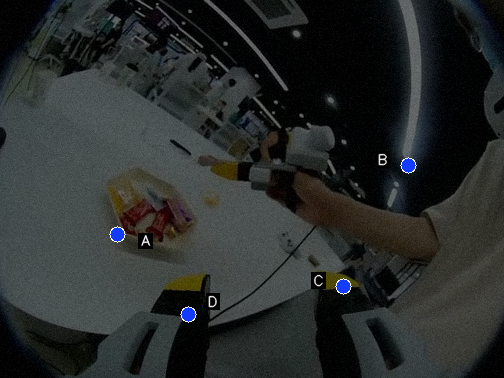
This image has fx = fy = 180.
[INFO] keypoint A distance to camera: 0.223 m
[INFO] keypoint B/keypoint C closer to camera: Keypoint C
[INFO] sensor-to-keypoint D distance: 0.060 m
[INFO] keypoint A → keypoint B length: 4.195 m
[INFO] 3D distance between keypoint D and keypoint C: 0.080 m
